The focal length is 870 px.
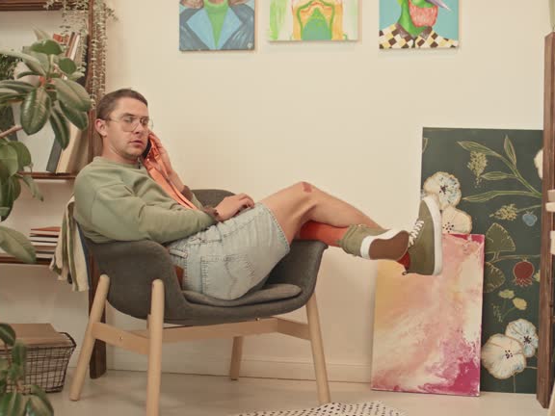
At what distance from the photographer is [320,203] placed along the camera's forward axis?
328 cm

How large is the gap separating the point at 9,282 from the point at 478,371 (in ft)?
6.95

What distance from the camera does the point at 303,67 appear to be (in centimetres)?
379

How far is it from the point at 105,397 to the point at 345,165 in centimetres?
139

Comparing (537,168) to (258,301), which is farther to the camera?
(537,168)

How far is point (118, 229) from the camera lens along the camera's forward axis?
9.84 ft

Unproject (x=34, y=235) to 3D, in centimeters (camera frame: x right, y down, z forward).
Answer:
(-103, 12, 370)

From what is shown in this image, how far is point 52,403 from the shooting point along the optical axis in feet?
11.0

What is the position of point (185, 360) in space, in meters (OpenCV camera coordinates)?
(-0.41, 0.68, 3.91)

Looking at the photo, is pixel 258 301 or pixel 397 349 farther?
pixel 397 349

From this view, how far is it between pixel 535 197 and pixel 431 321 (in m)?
0.68

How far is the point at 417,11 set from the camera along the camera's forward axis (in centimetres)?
370

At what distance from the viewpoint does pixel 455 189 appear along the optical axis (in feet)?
12.2

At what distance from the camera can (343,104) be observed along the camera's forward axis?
378 cm

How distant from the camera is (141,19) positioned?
3.87 m

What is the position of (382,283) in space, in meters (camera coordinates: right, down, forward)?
(0.44, 0.32, 3.71)

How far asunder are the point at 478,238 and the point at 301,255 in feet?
2.78

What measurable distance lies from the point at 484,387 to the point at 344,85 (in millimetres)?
1406

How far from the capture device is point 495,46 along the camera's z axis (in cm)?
369

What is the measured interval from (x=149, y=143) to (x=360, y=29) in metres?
1.04

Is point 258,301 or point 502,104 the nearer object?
point 258,301
